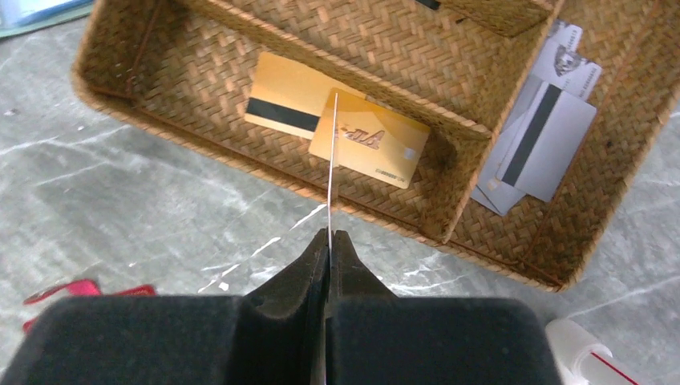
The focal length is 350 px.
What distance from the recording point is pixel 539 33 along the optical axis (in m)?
0.22

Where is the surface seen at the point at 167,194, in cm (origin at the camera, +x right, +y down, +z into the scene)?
(-14.2, 0.3, 27.5)

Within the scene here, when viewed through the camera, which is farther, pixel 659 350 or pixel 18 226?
pixel 659 350

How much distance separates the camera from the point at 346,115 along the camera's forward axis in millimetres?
271

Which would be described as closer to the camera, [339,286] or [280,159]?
[339,286]

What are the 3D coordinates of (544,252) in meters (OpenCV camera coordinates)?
(0.162, 0.050, 0.283)

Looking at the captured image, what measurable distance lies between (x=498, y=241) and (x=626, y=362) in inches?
7.32

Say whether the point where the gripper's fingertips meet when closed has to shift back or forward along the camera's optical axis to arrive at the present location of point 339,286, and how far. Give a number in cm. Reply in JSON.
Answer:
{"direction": "back", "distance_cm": 6.7}

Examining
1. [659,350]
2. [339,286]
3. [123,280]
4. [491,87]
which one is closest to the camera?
[339,286]

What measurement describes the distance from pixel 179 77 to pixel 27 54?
0.11 m

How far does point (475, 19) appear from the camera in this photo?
10.39 inches

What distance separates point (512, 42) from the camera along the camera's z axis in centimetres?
25.9

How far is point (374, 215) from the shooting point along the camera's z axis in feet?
0.79

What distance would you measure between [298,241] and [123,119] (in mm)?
150

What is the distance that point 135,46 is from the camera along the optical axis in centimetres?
24.3

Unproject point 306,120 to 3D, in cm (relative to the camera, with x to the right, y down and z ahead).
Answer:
(-3.1, -5.4, 26.9)

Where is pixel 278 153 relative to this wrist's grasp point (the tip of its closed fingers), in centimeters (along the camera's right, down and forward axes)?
(-4.7, -4.8, 12.5)

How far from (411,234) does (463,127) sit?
3.05 inches

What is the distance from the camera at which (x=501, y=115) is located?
223 millimetres

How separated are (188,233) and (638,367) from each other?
0.43 metres

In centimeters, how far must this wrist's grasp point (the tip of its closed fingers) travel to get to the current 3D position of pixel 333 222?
13.8

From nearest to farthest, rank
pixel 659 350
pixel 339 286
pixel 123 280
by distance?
pixel 339 286 → pixel 123 280 → pixel 659 350

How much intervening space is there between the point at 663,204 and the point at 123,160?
1.500ft

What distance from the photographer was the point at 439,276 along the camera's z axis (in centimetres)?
30.1

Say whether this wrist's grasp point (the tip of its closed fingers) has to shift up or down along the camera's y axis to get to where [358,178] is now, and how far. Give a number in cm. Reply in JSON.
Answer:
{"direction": "up", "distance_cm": 2.9}

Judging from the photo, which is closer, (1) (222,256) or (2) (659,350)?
(1) (222,256)

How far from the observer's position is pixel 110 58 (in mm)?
221
